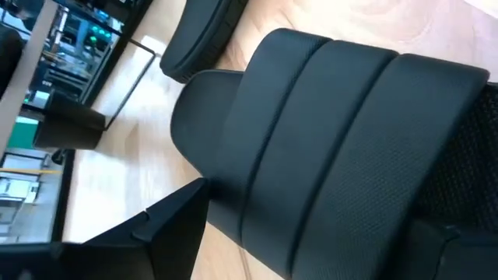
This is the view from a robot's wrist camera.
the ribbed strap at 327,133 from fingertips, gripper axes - right: 2 cm; up: 3 cm; back: 1 cm
